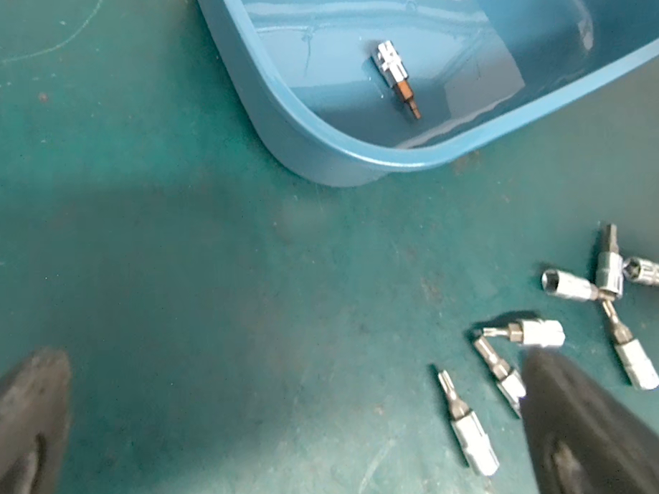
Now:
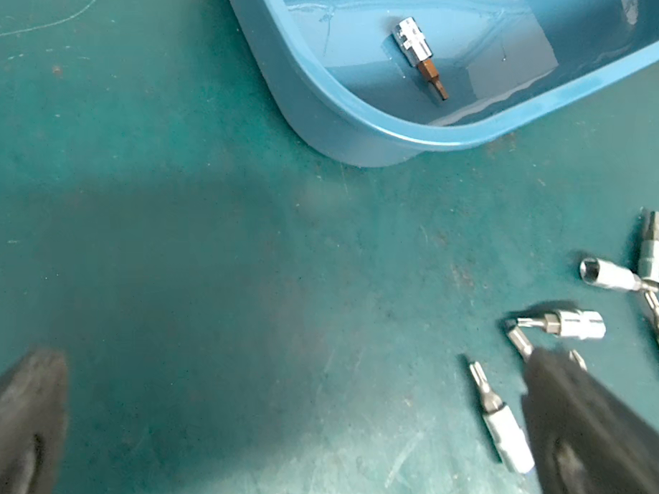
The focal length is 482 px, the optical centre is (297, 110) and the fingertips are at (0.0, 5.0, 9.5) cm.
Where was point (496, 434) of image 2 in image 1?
[463, 440]
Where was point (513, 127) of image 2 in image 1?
[475, 147]
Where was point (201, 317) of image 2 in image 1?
[182, 334]
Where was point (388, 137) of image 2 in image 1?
[357, 160]
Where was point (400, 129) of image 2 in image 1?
[368, 152]
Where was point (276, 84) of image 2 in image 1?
[253, 109]
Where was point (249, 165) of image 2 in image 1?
[228, 187]
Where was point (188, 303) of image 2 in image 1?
[169, 320]
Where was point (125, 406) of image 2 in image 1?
[108, 421]
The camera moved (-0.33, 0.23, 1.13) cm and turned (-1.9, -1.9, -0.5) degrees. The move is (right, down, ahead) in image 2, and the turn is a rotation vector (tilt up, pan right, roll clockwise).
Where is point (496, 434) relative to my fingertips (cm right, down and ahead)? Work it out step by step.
Match in image 1: (463, 440)
Lens distortion: small
With the camera's turn undone = (463, 440) rotated by (1.9, 1.9, 0.5) degrees = (474, 422)
Parallax in x = 474 − 496 = -22 px
Pixels from centre = 474 − 297 = 177 px
Depth = (focal length × move right − pixels from centre × move ahead) / parallax = (482 × (-0.33) − 177 × 1.13) / (-22) = (-159.06 − 200.01) / (-22) = -359.07 / (-22) = 16.3 cm
Right of the camera ≈ 6.8 cm
Down from the camera ≈ 10.3 cm
Offset = (right, down, depth) − fingertips = (6.8, 10.3, 16.3) − (0.0, 5.0, 9.5) = (6.8, 5.3, 6.8) cm
Is that point where the fingertips would close? no
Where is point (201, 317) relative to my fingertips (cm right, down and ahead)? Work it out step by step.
Match in image 1: (182, 334)
Lens distortion: small
With the camera's turn undone = (182, 334) rotated by (1.9, 1.9, 0.5) degrees = (198, 312)
Parallax in y = 312 − 317 = -5 px, too small to triangulate
Estimated depth ≈ 16.6 cm
Right of the camera ≈ -3.3 cm
Down from the camera ≈ 6.7 cm
Offset = (right, down, depth) − fingertips = (-3.3, 6.7, 16.6) − (0.0, 5.0, 9.5) = (-3.3, 1.7, 7.1) cm
Is that point where the fingertips would close? no
